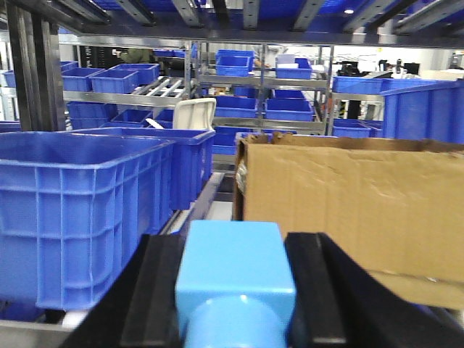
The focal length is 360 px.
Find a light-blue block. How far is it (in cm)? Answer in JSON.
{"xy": [235, 291], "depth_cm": 8.6}
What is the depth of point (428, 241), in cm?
43.4
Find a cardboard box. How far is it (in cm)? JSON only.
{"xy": [386, 197], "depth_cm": 43.4}
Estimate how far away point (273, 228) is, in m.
0.11
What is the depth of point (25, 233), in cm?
40.3
